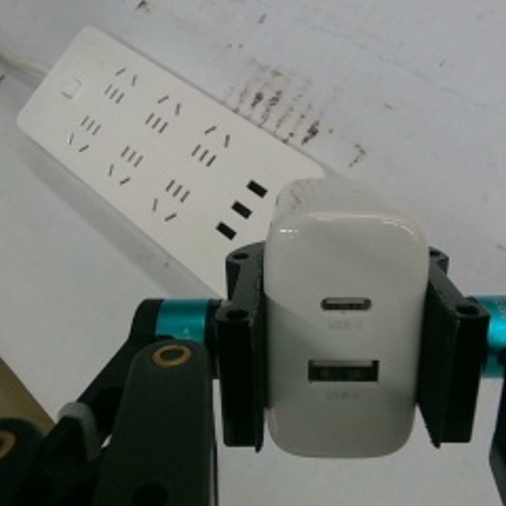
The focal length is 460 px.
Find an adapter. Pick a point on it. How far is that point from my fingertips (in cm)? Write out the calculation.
Where the fingertips would meet: at (320, 279), depth ≈ 11.2 cm
Adapter: at (344, 264), depth ≈ 8.2 cm
Forward = object depth − fingertip depth = 8.2 − 11.2 = -3.0 cm
Right of the fingertips ≈ 0.2 cm
Down from the fingertips ≈ -0.4 cm
Total distance = √(forward² + right² + down²) = √((-3.0)² + 0.2² + (-0.4)²) = 3.0 cm
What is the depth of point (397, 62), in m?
0.272
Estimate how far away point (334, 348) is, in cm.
8.7
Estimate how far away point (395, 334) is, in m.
0.086
